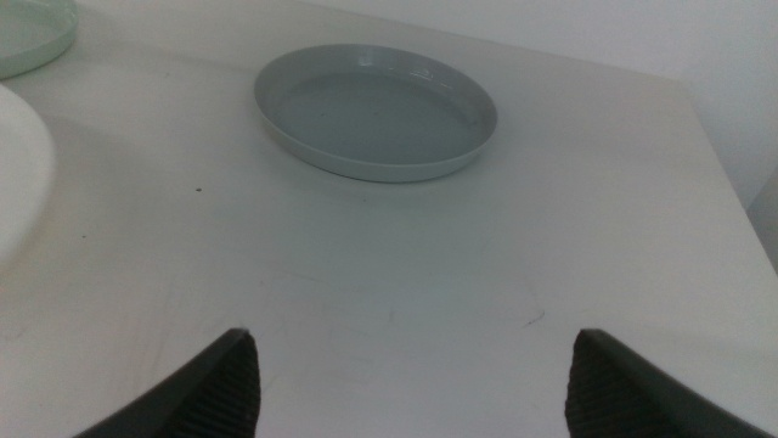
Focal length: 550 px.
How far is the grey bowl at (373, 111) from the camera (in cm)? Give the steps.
Actual span ≈ 17.8 cm
Edges: (257, 98), (493, 128)
Span in pixels = √((493 - 257)² + (128 - 98)²) = 238 px
Distance = focal length · actual span / span in pixels = 550 · 17.8 / 238 = 41.1 cm
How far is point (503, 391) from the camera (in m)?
0.251
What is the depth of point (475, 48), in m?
0.576
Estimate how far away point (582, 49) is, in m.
0.579
